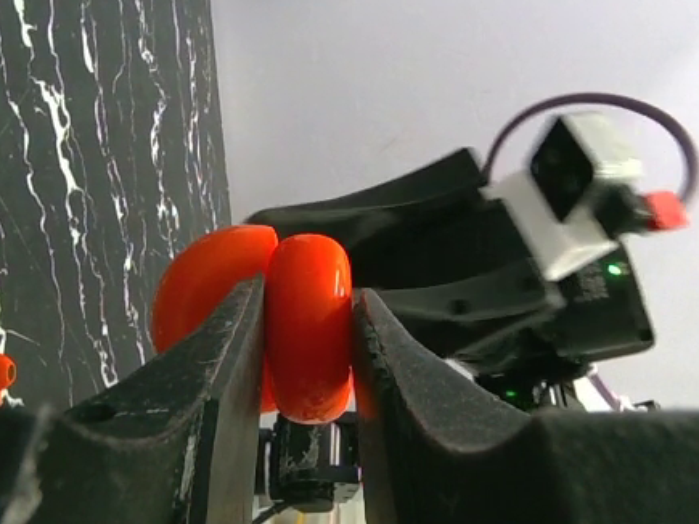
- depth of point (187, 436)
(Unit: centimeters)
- approximately 6.4 centimeters
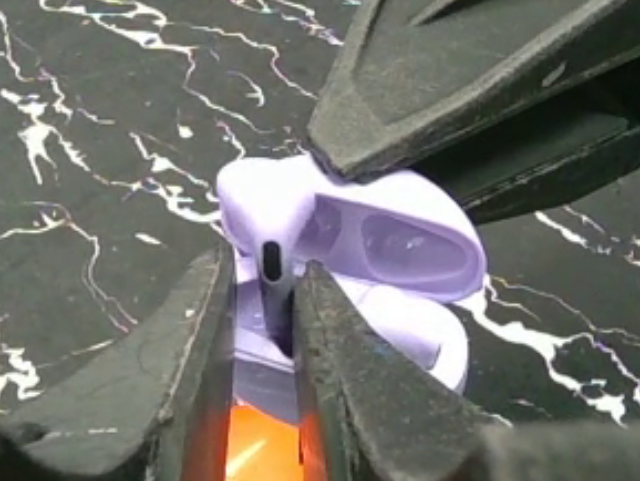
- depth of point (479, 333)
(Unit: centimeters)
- approximately 31.5 centimeters
